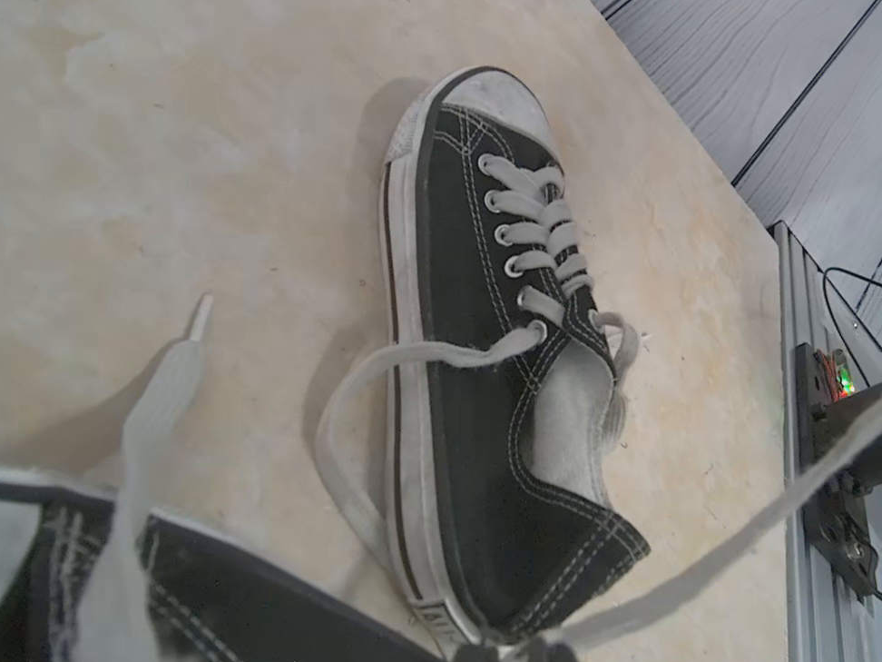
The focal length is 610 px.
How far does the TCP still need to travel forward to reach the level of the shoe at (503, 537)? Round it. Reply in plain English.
The forward distance from the fingertips along the gripper's axis to the shoe at (503, 537) is 0.08 m.

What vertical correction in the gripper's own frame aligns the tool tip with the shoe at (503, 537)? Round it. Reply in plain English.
For the arm to point straight at the shoe at (503, 537), its up/down shift in the gripper's own frame is 0.05 m down.

